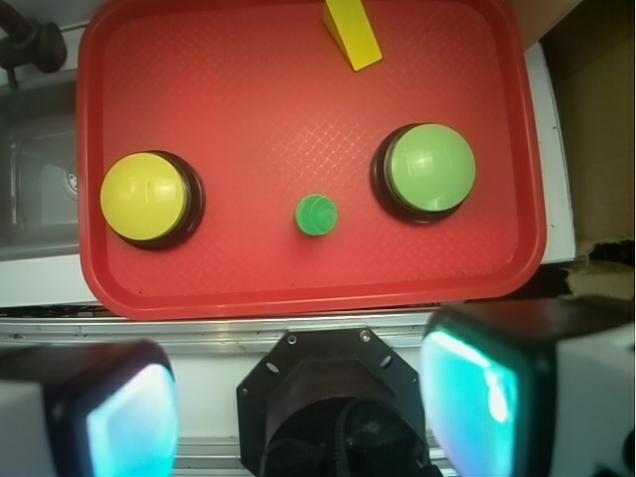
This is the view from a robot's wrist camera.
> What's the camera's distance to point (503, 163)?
About 30 cm
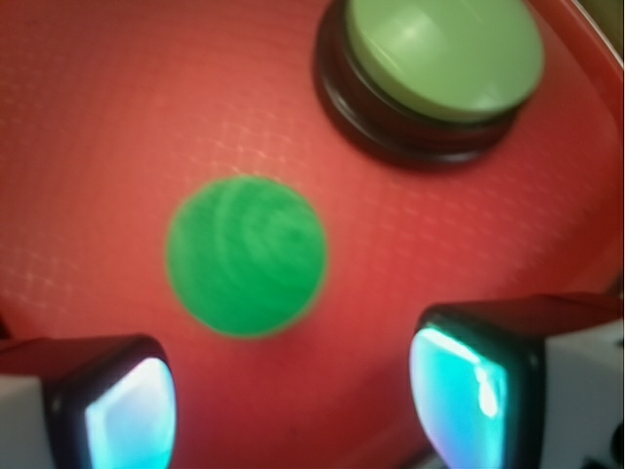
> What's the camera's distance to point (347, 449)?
About 11 cm
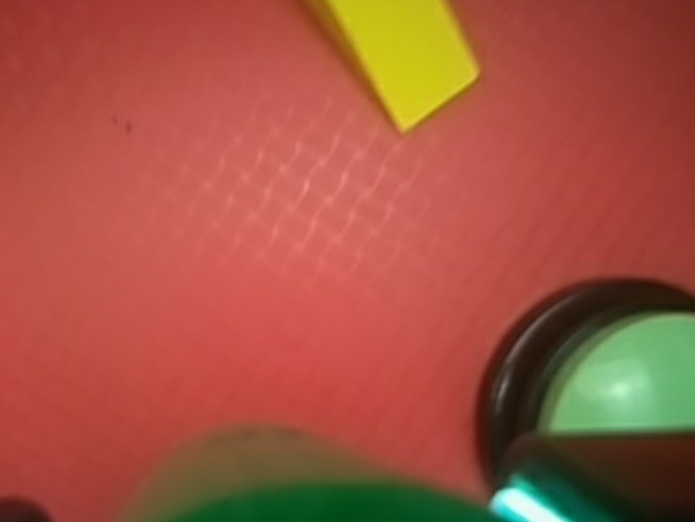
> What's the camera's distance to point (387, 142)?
About 21 cm
